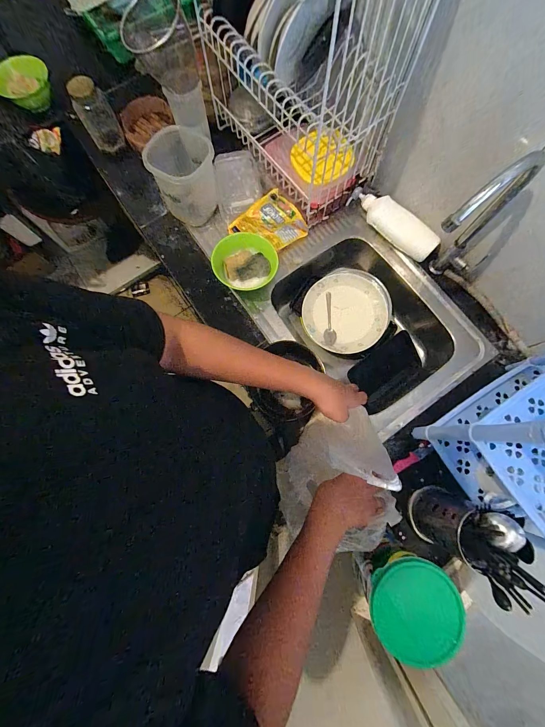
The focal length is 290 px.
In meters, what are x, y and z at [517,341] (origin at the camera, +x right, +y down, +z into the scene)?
(0.565, -0.052, 0.663)

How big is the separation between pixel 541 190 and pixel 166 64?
0.847 metres

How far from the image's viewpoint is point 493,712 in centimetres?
36.5

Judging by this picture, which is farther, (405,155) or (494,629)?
(405,155)

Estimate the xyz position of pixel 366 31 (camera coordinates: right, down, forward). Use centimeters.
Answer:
(14.5, -51.2, 44.3)

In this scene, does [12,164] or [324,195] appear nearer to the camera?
[324,195]

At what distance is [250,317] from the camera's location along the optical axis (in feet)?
2.304

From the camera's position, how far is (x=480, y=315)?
2.325 ft

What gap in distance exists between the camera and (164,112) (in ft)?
2.642

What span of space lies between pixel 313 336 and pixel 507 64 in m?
0.566

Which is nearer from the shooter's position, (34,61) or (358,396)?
(358,396)

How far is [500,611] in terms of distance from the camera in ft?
1.493

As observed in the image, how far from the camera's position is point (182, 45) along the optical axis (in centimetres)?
67.2

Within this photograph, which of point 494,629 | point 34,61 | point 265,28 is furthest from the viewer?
point 34,61

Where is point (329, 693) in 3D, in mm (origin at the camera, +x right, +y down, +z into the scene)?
(89, 516, 450)

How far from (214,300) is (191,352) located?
1.120 feet

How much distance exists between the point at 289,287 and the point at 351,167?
1.115 feet

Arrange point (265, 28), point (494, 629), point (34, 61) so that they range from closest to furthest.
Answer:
point (494, 629)
point (265, 28)
point (34, 61)

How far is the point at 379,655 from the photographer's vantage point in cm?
48.8

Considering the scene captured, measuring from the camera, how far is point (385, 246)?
75.5 centimetres

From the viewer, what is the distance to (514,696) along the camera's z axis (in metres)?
0.367

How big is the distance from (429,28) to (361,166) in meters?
0.239

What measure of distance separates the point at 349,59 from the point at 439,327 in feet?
1.832
